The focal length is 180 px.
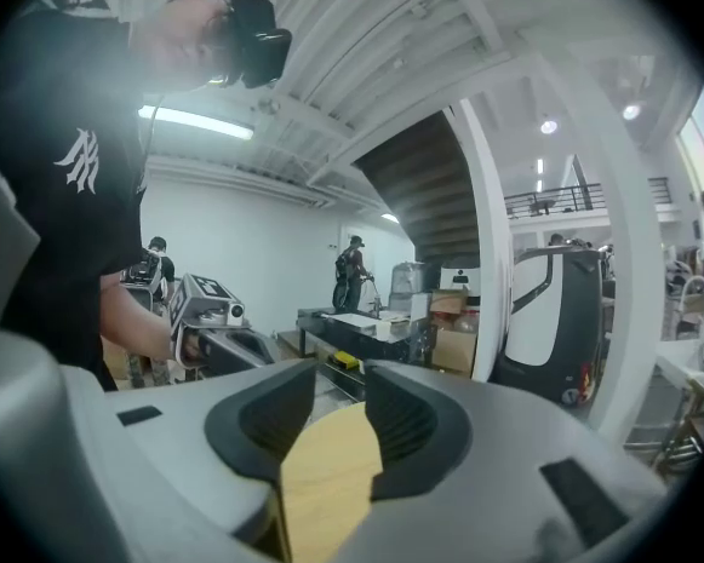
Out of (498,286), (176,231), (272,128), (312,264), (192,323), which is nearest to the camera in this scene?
(192,323)

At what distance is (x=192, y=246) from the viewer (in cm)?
196.0

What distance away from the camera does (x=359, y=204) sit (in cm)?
346.3

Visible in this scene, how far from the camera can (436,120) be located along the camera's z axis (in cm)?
136.9

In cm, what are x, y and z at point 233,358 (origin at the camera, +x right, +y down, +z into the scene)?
(-11.7, 8.0, 15.6)

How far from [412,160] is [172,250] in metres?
3.31

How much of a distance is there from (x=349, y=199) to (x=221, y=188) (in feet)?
6.91

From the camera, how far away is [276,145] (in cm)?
183.5

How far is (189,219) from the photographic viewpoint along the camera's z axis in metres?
1.91

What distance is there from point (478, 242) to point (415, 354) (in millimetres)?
2325

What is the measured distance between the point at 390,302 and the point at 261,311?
77.07 inches

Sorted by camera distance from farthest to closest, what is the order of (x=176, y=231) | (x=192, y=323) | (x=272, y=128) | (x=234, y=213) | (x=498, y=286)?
(x=234, y=213), (x=176, y=231), (x=272, y=128), (x=498, y=286), (x=192, y=323)

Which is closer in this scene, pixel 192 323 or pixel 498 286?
pixel 192 323

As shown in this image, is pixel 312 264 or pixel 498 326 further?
pixel 312 264

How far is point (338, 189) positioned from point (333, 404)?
9.331 feet

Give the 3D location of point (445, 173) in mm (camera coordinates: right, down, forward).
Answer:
(1122, -1251, 1855)

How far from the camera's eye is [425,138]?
1.59 meters

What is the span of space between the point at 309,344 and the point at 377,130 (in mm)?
2680

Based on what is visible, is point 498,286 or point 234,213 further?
point 234,213

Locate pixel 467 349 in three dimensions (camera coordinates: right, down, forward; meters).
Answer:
(0.782, 0.464, 1.118)

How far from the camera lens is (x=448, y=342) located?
3.985 feet

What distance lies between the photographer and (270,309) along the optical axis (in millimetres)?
2750

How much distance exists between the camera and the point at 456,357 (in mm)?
1145
